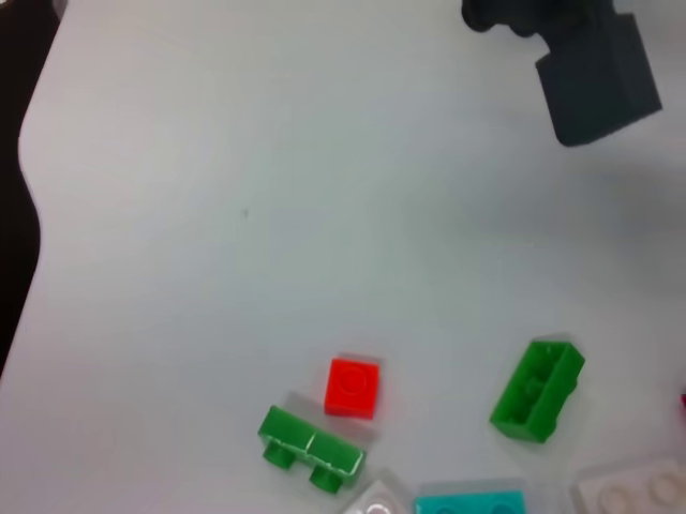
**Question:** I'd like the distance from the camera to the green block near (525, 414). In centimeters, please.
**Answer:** 19.8 cm or so.

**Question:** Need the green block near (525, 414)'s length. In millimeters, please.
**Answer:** 34 mm, roughly.

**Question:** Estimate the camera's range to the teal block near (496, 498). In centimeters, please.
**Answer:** Roughly 18.9 cm from the viewpoint.

